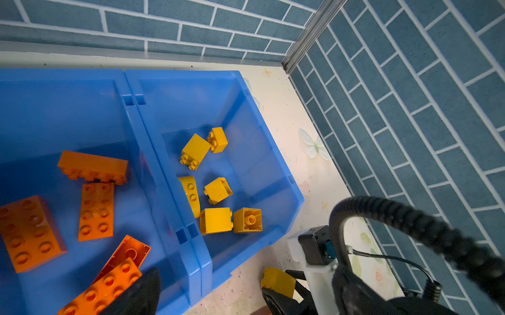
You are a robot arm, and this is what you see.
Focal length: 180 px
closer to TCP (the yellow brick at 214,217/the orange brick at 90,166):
The yellow brick
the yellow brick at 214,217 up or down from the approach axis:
Down
